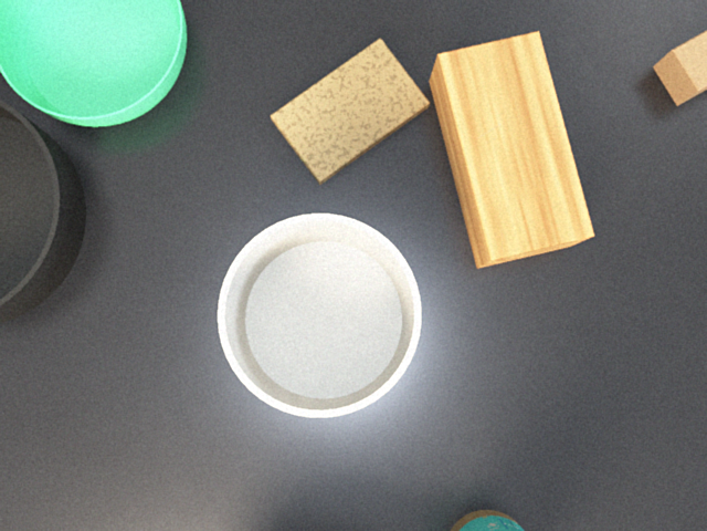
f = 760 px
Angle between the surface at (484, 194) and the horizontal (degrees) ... 0°
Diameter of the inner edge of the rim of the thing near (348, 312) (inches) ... 3.5 inches
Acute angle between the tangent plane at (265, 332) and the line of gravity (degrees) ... 90°
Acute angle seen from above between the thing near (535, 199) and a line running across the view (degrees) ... 77°
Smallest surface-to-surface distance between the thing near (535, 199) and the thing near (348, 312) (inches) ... 1.7 inches
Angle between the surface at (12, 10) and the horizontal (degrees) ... 81°
